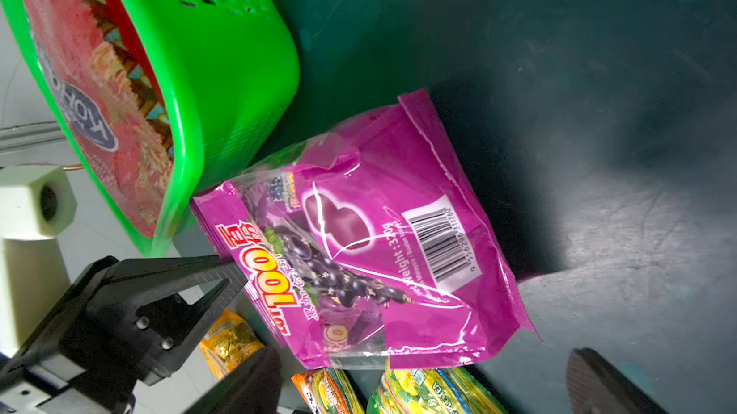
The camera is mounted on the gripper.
Along the approach axis only, how far from the fingertips to the purple bag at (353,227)?
0.051 meters.
Specify the displacement of the fingertips to the basket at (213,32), resolved along the gripper's left-right, up-down and forward-back axes.
0.108 meters left, 0.090 meters up and 0.115 meters forward from the fingertips.
In this wrist-cam shot, is the purple bag on the left or the right side of the fingers?
Left, that's it.
